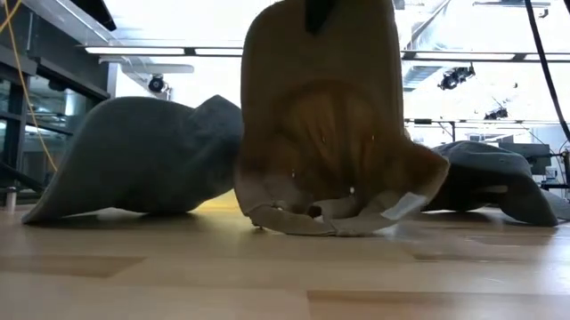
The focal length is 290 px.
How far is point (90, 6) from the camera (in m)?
0.361
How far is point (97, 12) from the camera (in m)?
0.367
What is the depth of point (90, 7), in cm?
36.1
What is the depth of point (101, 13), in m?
0.369
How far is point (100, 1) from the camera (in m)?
0.363
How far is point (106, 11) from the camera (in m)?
0.371
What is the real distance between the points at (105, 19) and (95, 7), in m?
0.015
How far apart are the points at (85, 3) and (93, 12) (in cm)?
1.2
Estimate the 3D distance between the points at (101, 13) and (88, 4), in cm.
1.6
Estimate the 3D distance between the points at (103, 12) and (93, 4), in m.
0.013
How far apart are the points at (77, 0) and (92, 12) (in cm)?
1.7
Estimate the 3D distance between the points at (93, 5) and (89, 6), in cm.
0.4
